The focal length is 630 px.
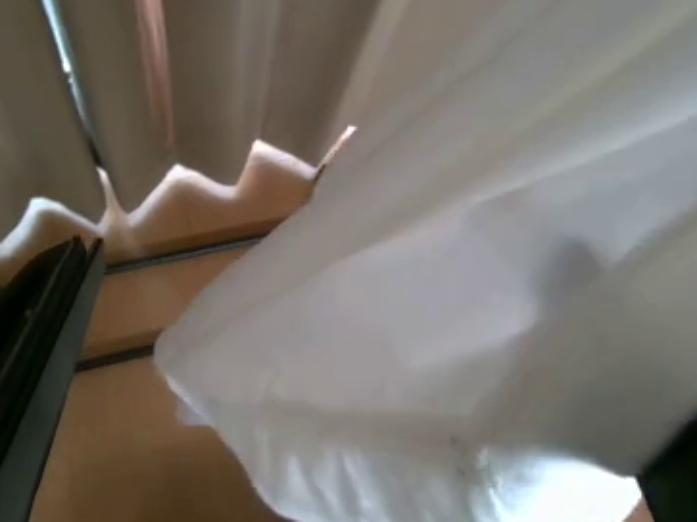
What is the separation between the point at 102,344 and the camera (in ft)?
3.540

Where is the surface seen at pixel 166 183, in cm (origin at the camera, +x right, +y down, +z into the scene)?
(-35.9, -15.2, 120.8)

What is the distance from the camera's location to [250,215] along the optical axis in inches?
48.45

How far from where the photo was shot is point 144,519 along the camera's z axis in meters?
1.012

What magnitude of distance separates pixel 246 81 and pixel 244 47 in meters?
0.101

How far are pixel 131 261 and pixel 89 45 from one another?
52.8cm

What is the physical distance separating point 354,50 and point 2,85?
18.86 inches

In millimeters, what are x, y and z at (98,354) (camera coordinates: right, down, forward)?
(-443, 165, 1071)

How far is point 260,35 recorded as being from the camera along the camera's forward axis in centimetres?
86.3

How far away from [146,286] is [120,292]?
0.163ft

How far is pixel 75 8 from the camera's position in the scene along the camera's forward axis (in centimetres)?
63.0

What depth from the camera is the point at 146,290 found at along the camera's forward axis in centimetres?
113.3

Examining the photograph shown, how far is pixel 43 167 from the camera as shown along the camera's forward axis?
0.978m

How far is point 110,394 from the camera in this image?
3.481 ft

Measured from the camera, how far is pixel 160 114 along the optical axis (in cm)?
96.5

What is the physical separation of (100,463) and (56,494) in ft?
0.277

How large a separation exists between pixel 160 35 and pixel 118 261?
18.67 inches

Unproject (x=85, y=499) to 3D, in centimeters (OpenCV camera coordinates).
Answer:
(-44.1, 40.1, 99.9)
